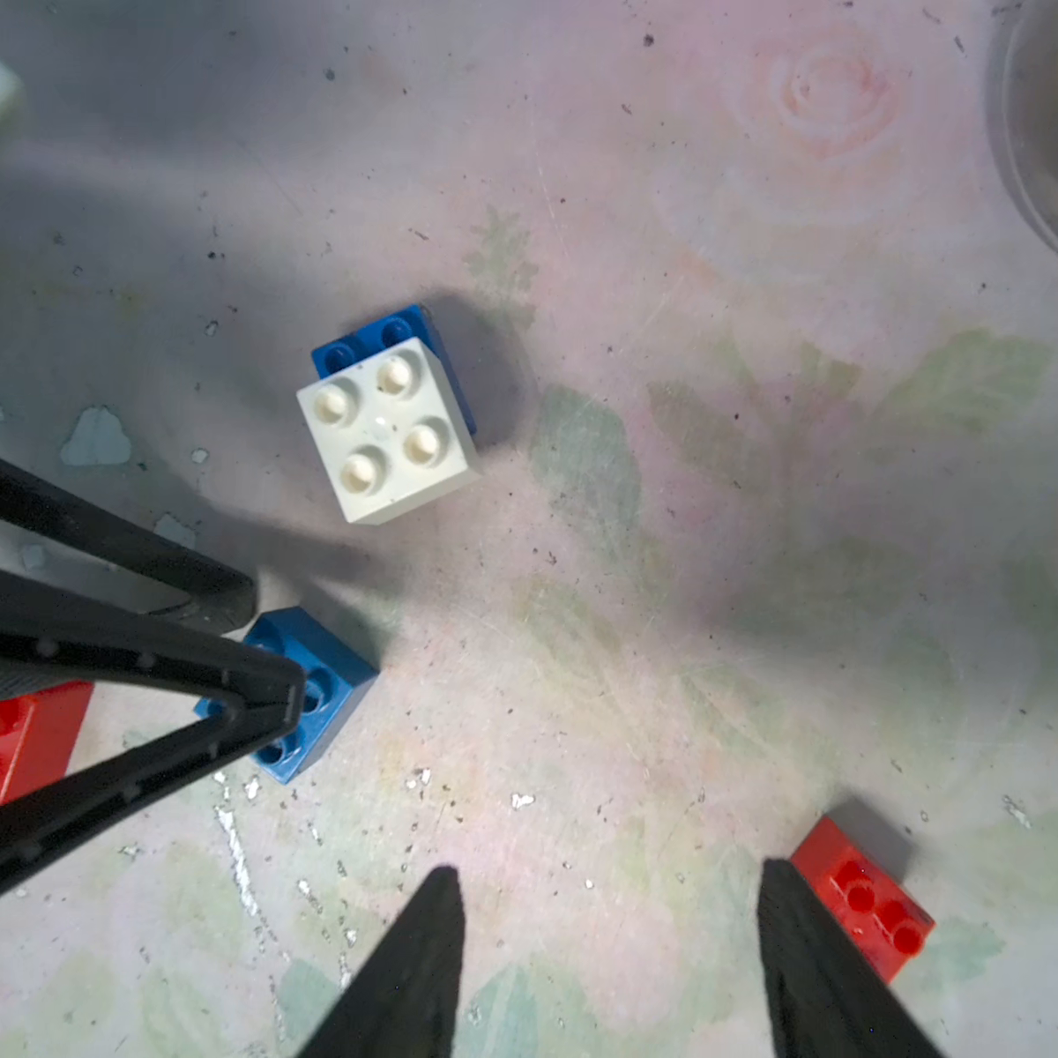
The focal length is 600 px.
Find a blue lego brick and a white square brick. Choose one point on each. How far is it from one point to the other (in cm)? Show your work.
Blue lego brick: pixel (286, 633), depth ≈ 16.2 cm
White square brick: pixel (386, 420), depth ≈ 14.3 cm
Offset across the image ≈ 6.1 cm
Depth offset = 16.2 − 14.3 = 1.9 cm
Distance = √(offset across the image² + depth offset²) = √(6.1² + 1.9²) = 6.4 cm
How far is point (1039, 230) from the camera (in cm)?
18.2
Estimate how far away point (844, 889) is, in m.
0.161
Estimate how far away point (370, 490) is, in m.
0.139
